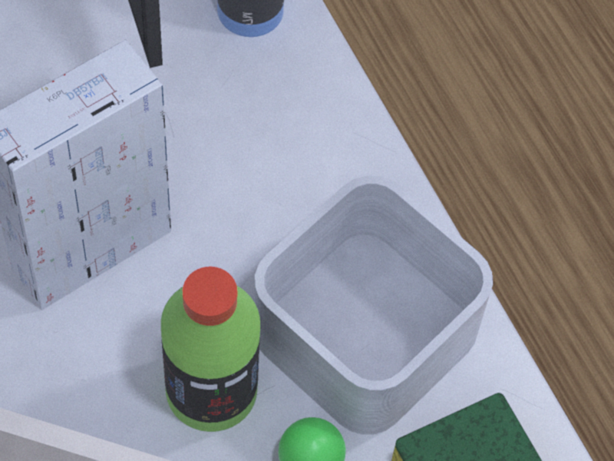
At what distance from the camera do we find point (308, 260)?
109.6cm

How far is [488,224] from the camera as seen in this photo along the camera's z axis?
1898 mm

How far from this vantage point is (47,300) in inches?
43.02

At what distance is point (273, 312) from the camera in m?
1.027

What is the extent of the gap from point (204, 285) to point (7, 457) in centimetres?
16.8

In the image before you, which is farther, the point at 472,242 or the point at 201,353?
the point at 472,242

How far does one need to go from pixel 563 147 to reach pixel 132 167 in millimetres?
1000

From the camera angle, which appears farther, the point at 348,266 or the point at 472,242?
the point at 472,242

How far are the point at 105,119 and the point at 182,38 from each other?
0.246m

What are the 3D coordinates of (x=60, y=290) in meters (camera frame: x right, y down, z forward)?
(-0.154, 0.037, 1.092)

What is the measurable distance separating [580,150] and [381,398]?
0.983m

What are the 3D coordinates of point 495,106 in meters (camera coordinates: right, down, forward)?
(0.212, -0.139, 1.969)

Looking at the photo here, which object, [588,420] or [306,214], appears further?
[588,420]

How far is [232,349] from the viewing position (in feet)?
3.209

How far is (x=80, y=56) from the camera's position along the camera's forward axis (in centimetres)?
118.8

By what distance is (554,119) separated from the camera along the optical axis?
1964 millimetres

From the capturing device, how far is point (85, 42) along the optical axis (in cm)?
119.3
